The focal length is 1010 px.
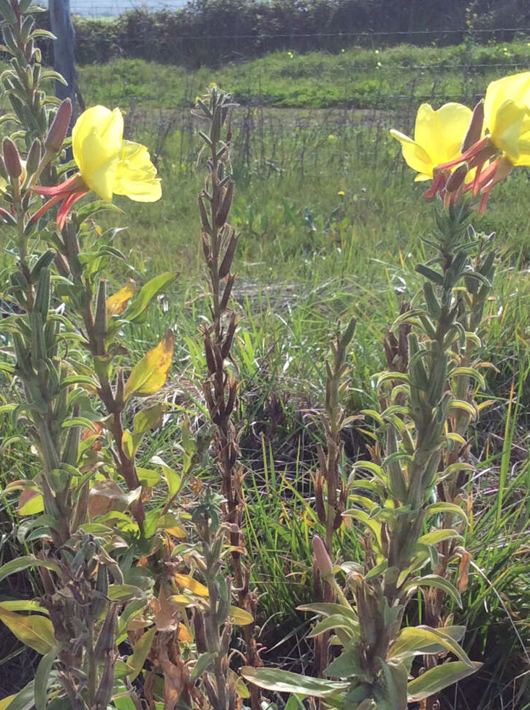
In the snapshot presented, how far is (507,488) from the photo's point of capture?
249cm

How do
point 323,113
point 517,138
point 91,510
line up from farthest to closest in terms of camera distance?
1. point 323,113
2. point 91,510
3. point 517,138

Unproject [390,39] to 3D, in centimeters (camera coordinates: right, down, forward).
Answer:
(196, -492, 1635)

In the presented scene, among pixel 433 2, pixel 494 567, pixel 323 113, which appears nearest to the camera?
pixel 494 567

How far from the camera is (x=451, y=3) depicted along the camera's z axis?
16727 millimetres

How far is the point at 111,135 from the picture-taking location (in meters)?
1.06

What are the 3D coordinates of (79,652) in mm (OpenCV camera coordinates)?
(-211, 337, 1111)

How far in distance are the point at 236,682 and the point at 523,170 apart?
18.0ft

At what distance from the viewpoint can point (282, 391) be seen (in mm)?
3171

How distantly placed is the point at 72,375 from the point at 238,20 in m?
18.4

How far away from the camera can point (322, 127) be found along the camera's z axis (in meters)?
9.41

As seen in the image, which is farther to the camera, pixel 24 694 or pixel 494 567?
pixel 494 567

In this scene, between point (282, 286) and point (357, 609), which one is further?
point (282, 286)

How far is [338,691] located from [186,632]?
30cm

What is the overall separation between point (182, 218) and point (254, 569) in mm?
3912

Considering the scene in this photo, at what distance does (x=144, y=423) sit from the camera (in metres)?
1.42

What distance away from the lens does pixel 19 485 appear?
1183 millimetres

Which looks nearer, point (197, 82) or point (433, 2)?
point (197, 82)

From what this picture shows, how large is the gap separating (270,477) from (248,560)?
1.59 feet

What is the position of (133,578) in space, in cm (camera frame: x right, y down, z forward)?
(-18, 30, 132)

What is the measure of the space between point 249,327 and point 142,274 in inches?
86.6

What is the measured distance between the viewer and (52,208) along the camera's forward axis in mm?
1122

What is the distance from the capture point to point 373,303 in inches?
145
